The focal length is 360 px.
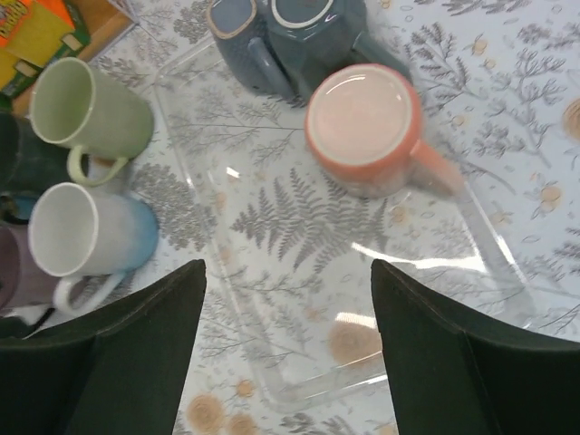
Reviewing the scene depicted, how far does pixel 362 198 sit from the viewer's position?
0.327 m

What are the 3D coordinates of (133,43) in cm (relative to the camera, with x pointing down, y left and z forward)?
(-22.2, 19.6, 44.2)

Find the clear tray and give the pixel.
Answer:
[299,391]

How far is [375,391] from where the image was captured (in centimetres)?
30.8

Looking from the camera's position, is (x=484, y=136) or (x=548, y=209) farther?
(x=484, y=136)

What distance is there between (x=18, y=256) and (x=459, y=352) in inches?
16.64

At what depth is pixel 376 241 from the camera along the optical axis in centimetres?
32.0

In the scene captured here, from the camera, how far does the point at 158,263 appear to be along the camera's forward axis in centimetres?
39.6

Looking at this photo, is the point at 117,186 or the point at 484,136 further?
the point at 117,186

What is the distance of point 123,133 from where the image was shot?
377 millimetres

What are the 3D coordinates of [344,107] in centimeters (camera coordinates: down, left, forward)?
(-8.0, -3.8, 24.9)

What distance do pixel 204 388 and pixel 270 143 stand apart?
25.9 cm

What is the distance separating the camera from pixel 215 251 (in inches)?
14.70

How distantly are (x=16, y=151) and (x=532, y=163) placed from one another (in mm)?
523

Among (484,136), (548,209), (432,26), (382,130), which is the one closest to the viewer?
(382,130)

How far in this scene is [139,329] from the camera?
86 mm

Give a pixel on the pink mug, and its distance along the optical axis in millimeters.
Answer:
(362, 127), 243 millimeters

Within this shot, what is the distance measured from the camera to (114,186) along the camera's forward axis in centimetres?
42.8

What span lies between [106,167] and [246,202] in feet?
0.656
